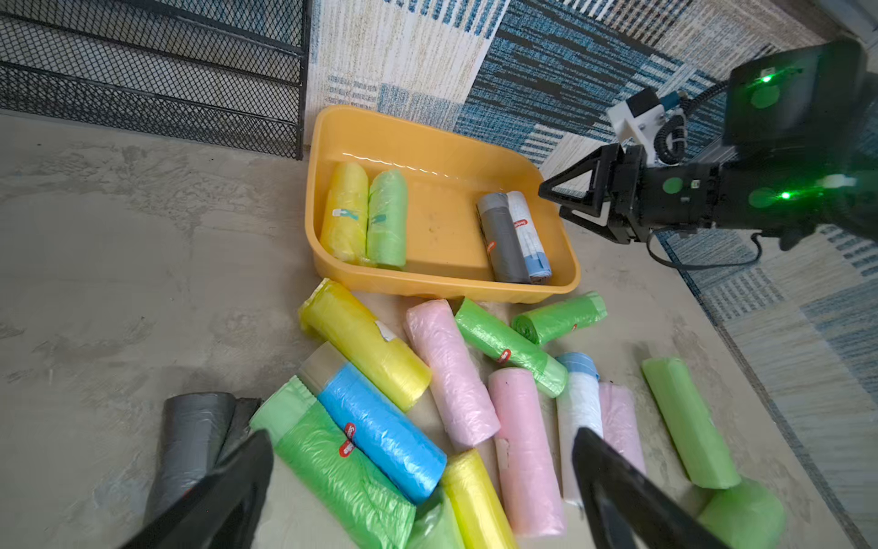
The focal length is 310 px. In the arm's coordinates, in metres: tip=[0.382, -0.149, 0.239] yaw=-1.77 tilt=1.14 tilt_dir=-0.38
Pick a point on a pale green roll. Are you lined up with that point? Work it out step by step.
Pale green roll: pixel (388, 191)
Spot straight below the gripper: (340, 479)
Error right in the picture ≈ 0.012 m
Error up in the picture ≈ 0.278 m
Picture right, in the arm's axes = (cos(yaw), sin(yaw)) = (cos(-1.77), sin(-1.77)) = (-0.198, -0.980)
Picture up, in the arm's axes = (-sin(yaw), cos(yaw)) = (0.980, -0.198)
Move = error right × picture right + error up × picture up = 0.012 × (-0.198, -0.980) + 0.278 × (0.980, -0.198) = (0.270, -0.067) m
Target = tip + move = (0.382, -0.149) + (0.270, -0.067) = (0.652, -0.216) m
Distance to move = √(0.270² + (-0.067)²) = 0.278 m
Lined up (within 0.02 m)? 0.278 ≥ 0.02, so no
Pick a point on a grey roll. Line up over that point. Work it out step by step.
Grey roll: pixel (498, 229)
Spot straight below the gripper: (340, 479)
Error right in the picture ≈ 0.178 m
Error up in the picture ≈ 0.285 m
Picture right, in the arm's axes = (cos(yaw), sin(yaw)) = (cos(-1.77), sin(-1.77)) = (-0.198, -0.980)
Picture up, in the arm's axes = (-sin(yaw), cos(yaw)) = (0.980, -0.198)
Move = error right × picture right + error up × picture up = 0.178 × (-0.198, -0.980) + 0.285 × (0.980, -0.198) = (0.244, -0.231) m
Target = tip + move = (0.382, -0.149) + (0.244, -0.231) = (0.626, -0.380) m
Distance to move = √(0.244² + (-0.231)²) = 0.336 m
Lined up already (within 0.02 m)? 0.336 ≥ 0.02, so no
